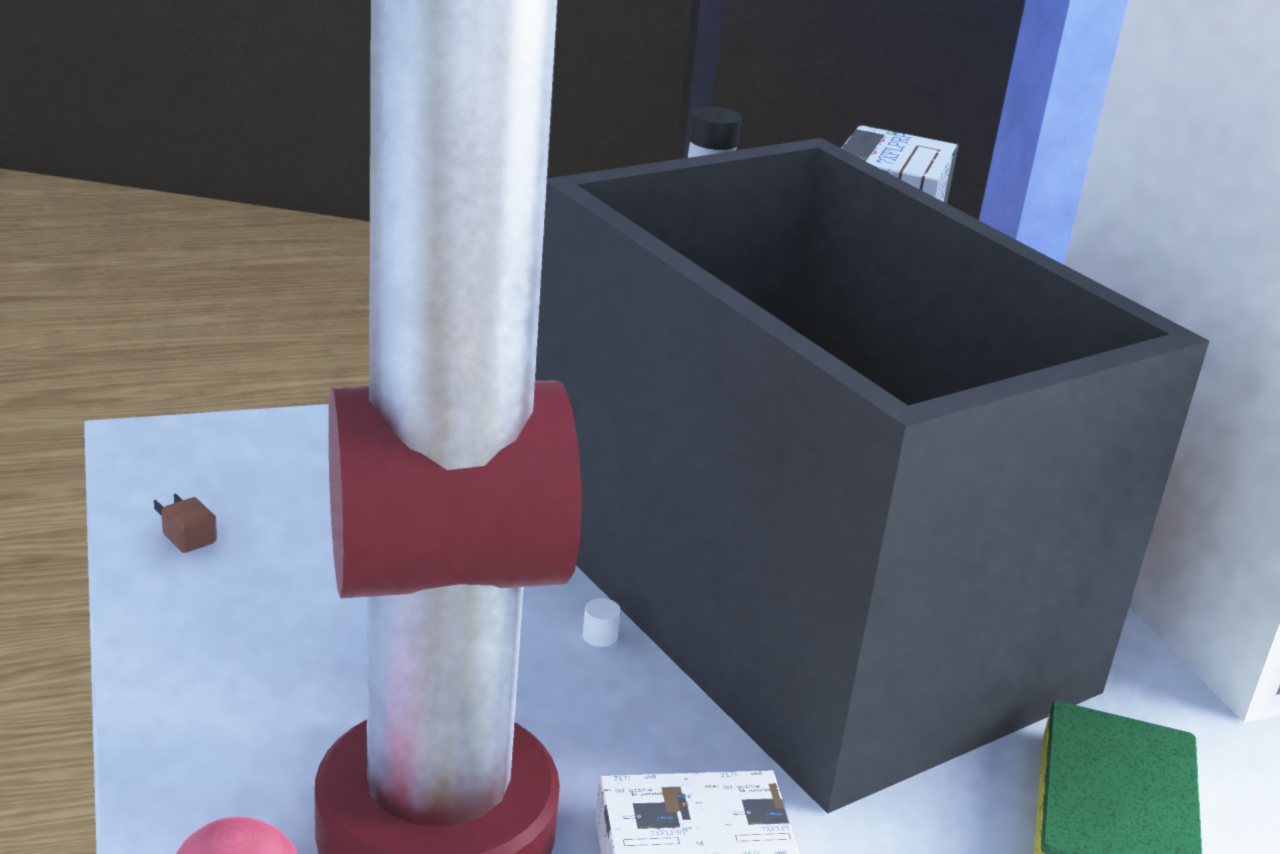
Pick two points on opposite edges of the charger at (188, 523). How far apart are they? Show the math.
Real span ≈ 3.3 cm
Edge pixels: (179, 497), (197, 548)
Span in the image = √((197 - 179)² + (548 - 497)²) = 54 px
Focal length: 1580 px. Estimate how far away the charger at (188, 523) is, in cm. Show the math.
Distance = focal length · real span / span in the image = 1580 · 3.3 / 54 = 96.6 cm
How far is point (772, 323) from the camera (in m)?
0.74
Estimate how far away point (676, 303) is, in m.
0.79
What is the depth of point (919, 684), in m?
0.77
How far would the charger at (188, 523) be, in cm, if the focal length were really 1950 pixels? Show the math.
Distance = focal length · real span / span in the image = 1950 · 3.3 / 54 = 119.2 cm
